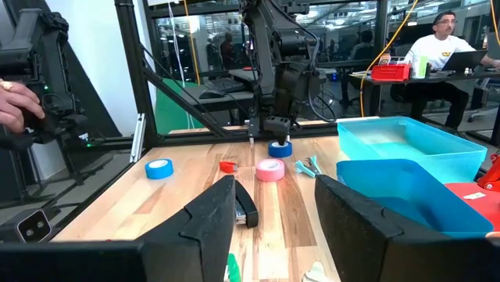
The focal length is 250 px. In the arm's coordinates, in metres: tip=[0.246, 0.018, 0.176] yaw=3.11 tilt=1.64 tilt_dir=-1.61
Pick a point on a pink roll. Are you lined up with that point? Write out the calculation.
Pink roll: pixel (271, 165)
Going straight down, the gripper lands: below the picture
Gap right in the picture ≈ 0.010 m
Gap up in the picture ≈ 0.408 m
Picture right, in the arm's axes = (cos(yaw), sin(yaw)) = (cos(3.11), sin(3.11)) = (-1.000, 0.032)
Picture up, in the arm's axes = (-sin(yaw), cos(yaw)) = (-0.032, -1.000)
Move = gap right · picture right + gap up · picture up = 0.010 · (-1.000, 0.032) + 0.408 · (-0.032, -1.000) = (-0.023, -0.408) m
Target = tip + move = (0.246, 0.018) + (-0.023, -0.408) = (0.223, -0.390) m
Distance to move = √((-0.023)² + (-0.408)²) = 0.409 m
Lined up (within 0.02 m)? 0.409 ≥ 0.02, so no
